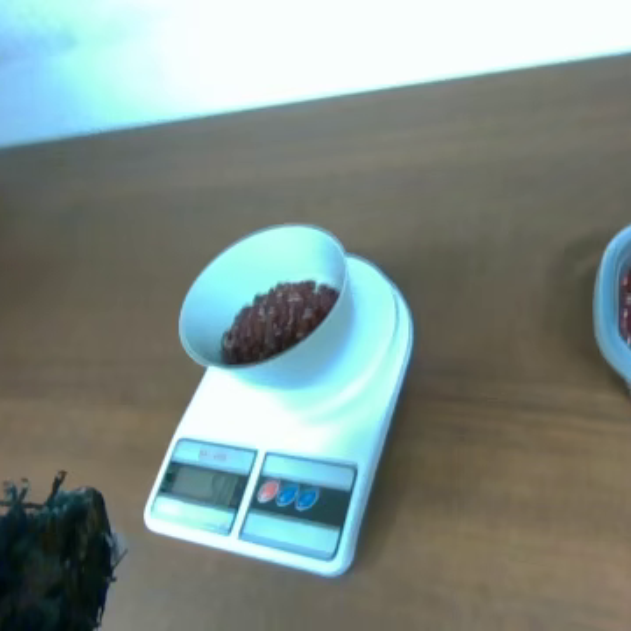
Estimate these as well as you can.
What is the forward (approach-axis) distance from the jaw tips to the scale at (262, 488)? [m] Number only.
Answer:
0.211
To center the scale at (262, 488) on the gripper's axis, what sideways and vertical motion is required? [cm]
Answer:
8.4 left, 18.0 down
